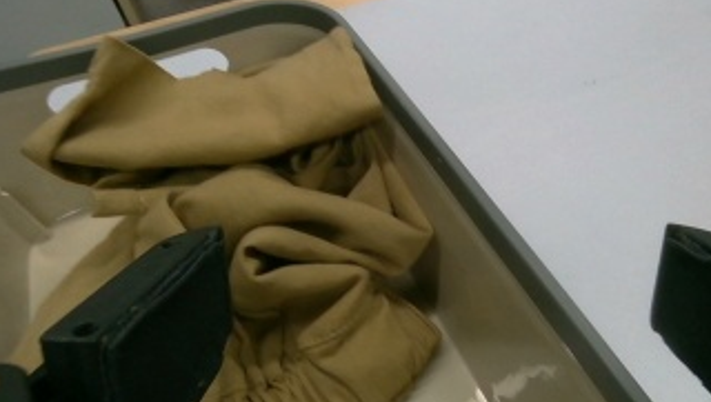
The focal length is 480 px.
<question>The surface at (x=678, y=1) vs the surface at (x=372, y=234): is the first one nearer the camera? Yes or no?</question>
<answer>no</answer>
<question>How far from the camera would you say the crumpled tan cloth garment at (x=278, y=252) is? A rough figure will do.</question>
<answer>18 cm</answer>
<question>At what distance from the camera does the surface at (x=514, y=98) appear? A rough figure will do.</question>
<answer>32 cm</answer>
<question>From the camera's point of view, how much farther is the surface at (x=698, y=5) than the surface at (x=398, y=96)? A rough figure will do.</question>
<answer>19 cm</answer>
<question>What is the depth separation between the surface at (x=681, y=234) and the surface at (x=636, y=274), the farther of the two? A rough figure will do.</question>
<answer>15 cm</answer>
